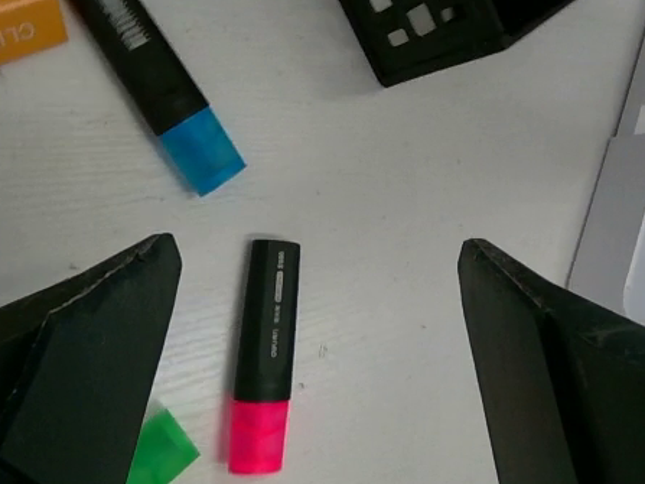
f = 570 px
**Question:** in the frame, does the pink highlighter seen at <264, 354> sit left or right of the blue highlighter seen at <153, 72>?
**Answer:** right

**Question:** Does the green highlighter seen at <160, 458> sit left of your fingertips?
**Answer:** yep

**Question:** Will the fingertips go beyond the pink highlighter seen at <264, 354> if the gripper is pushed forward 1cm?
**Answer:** nope

